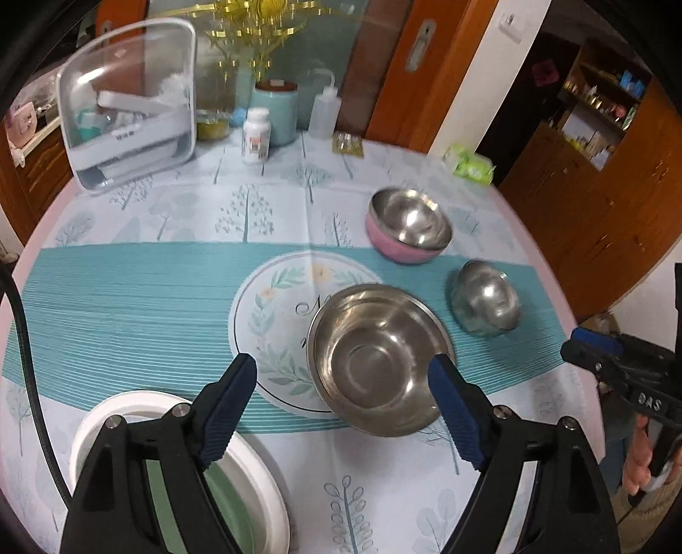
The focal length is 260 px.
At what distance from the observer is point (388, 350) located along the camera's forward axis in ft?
0.93

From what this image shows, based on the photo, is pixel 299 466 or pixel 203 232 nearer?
pixel 299 466

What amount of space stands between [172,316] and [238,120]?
49.0cm

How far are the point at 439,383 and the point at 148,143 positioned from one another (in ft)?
1.62

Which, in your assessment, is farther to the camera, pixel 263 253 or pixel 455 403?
pixel 263 253

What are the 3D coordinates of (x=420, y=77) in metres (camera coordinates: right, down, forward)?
(0.199, -0.519, 0.465)

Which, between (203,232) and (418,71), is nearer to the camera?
(203,232)

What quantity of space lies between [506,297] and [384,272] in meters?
0.18

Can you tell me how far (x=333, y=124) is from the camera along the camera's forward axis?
523 millimetres

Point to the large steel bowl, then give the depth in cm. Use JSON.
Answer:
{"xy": [380, 362], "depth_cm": 27.5}

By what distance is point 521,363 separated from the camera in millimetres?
321

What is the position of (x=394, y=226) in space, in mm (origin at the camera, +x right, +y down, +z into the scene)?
(78, -89, 359)

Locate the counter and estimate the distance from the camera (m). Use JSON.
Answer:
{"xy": [128, 298], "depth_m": 0.236}

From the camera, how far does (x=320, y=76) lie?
0.45 meters

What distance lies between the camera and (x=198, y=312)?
25.5cm

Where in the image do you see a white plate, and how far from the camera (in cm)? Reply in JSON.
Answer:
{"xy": [256, 473], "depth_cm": 17.0}

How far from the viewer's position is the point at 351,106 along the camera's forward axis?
0.55 m

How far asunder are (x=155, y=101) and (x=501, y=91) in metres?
0.81

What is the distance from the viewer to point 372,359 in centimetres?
27.6

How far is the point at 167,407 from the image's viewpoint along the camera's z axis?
0.18m
